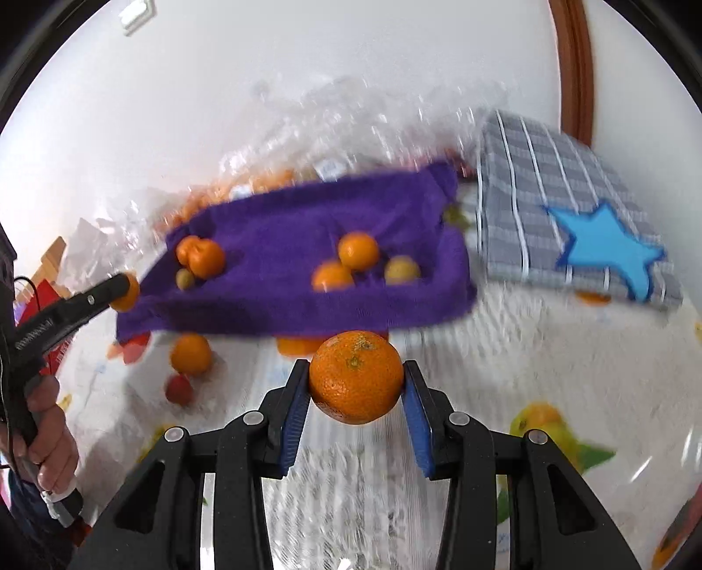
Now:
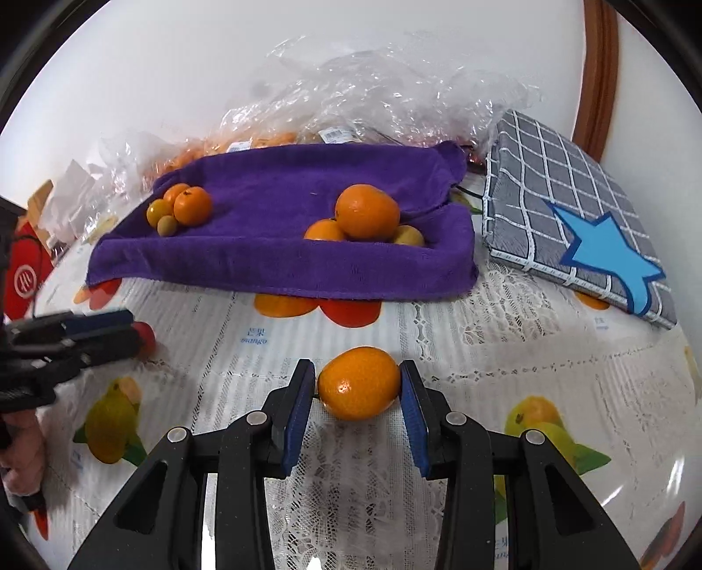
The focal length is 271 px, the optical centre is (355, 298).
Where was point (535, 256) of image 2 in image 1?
[531, 262]
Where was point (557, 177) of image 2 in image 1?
[548, 171]
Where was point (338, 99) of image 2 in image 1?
[327, 130]
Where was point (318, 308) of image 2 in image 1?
hidden
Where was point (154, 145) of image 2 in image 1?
[158, 198]
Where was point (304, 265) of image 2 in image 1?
[314, 309]
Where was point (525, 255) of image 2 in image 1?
[521, 263]
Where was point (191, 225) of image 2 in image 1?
[208, 277]
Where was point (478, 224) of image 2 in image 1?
[473, 240]
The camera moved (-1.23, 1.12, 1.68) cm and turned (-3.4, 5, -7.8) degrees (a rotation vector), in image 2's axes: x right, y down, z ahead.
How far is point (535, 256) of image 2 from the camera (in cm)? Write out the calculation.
Match in image 1: (531, 262)
Lens distortion: too large to triangulate
Depth by eye ~ 16.4 cm
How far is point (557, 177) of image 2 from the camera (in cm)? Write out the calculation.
Match in image 1: (548, 171)
Lens distortion: too large to triangulate
Depth by eye ~ 23.5 cm
